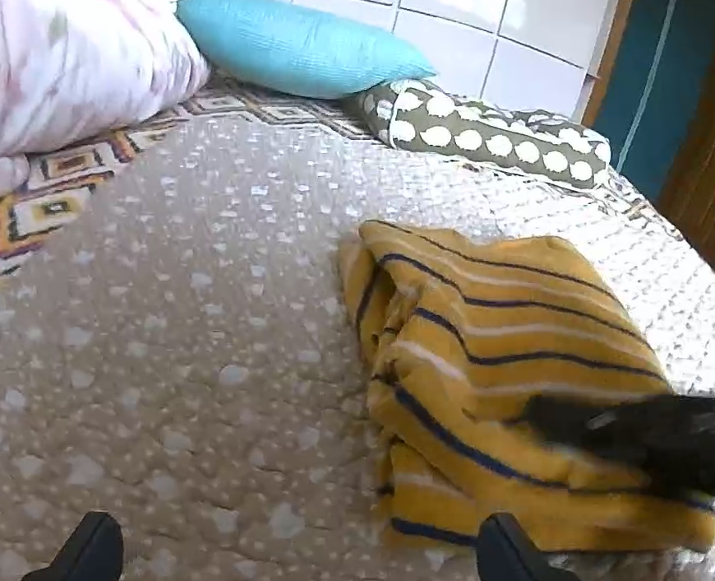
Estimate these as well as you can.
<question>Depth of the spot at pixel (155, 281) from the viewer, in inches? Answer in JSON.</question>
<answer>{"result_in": 13.1}</answer>
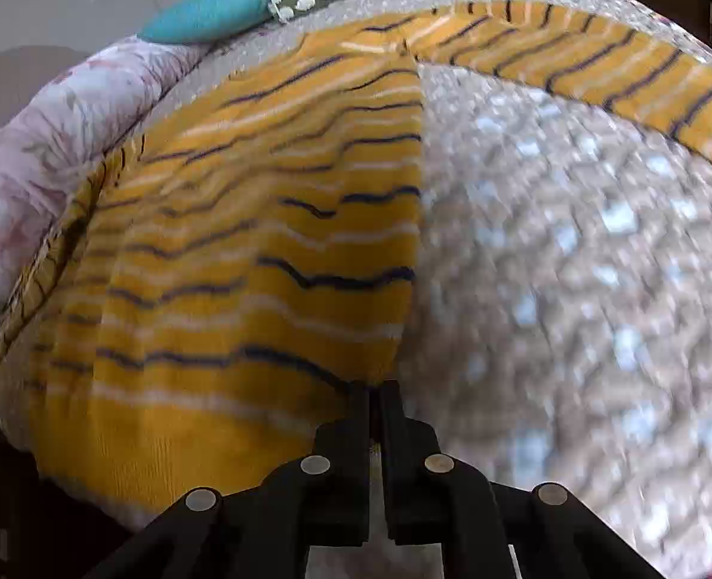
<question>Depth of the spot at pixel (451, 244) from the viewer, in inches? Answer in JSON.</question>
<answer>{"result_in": 5.5}</answer>
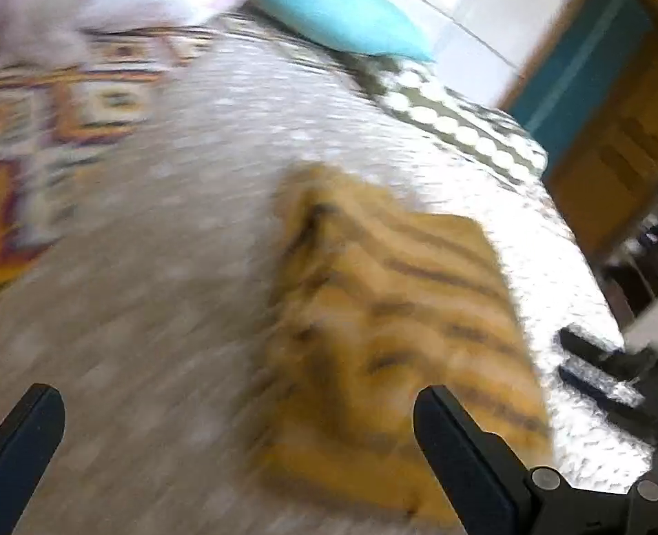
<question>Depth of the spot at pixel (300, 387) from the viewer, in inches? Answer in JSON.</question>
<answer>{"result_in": 8.4}</answer>
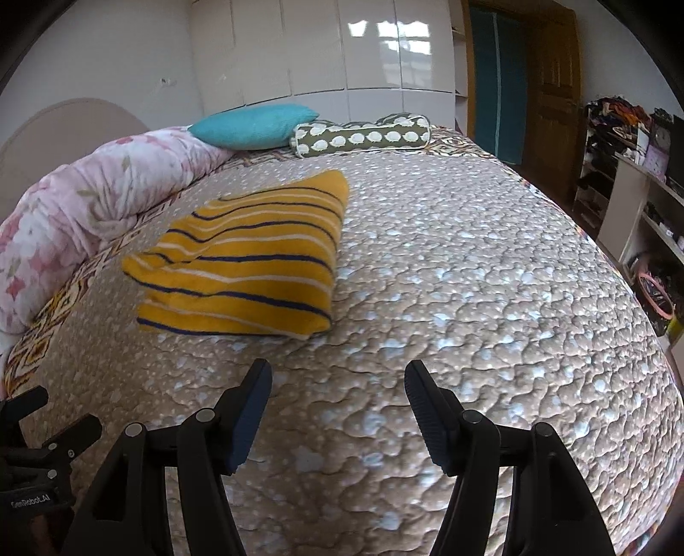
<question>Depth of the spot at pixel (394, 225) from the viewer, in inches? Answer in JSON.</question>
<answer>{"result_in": 13.1}</answer>
